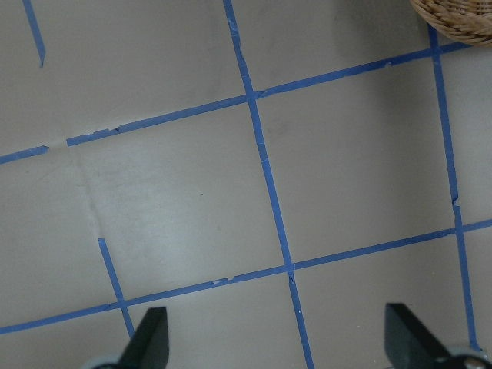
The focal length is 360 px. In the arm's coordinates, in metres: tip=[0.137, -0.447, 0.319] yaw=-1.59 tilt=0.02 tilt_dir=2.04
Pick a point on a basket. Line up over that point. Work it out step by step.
Basket: at (463, 21)
Going straight down, the gripper lands at: (261, 198)
Error right in the image ≈ 0.229 m
Error up in the image ≈ 0.204 m
Image right, in the arm's axes = (cos(yaw), sin(yaw)) = (cos(-1.59), sin(-1.59)) = (-0.019, -1.000)
Image up, in the arm's axes = (-sin(yaw), cos(yaw)) = (1.000, -0.019)
Move = error right × image right + error up × image up = 0.229 × (-0.019, -1.000) + 0.204 × (1.000, -0.019) = (0.200, -0.233) m
Target = tip + move = (0.137, -0.447) + (0.200, -0.233) = (0.337, -0.680) m
Distance to move = √(0.200² + (-0.233)²) = 0.307 m
Lined up before moving (within 0.02 m)? 0.307 ≥ 0.02, so no
